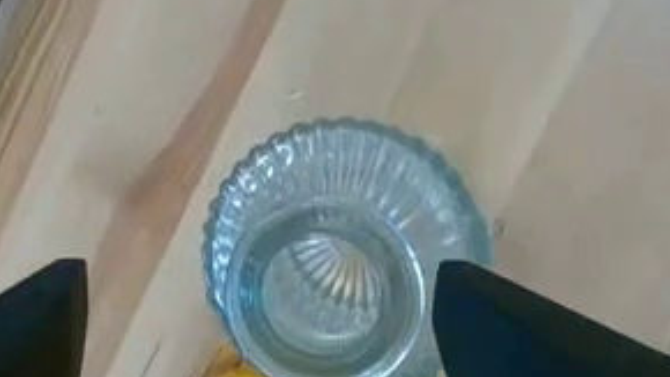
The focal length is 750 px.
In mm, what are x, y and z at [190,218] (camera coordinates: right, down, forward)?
(-48, 10, 246)

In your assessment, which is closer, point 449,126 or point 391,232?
point 391,232

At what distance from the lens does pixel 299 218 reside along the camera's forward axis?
0.414ft

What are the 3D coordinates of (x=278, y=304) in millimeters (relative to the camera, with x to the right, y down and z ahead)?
(-10, 19, 125)

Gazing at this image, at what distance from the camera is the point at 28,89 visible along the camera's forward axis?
25.0 cm

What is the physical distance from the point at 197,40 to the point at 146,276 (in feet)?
0.266

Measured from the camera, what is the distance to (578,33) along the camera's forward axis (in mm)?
234

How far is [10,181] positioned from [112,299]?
0.056 m

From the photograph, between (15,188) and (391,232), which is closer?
(391,232)

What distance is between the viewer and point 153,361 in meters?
0.248

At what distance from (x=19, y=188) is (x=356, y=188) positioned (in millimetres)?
170

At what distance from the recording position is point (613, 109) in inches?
9.20

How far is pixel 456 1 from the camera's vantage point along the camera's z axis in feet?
0.777

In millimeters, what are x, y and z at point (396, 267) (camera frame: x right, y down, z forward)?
(9, 12, 123)

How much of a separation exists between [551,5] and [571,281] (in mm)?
82

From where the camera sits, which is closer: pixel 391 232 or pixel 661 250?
pixel 391 232

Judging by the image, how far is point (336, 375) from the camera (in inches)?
4.86

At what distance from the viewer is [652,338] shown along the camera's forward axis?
23.4 centimetres

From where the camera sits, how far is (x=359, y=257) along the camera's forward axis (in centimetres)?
12.4

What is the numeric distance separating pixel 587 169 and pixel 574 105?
19 millimetres

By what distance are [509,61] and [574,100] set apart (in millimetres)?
22
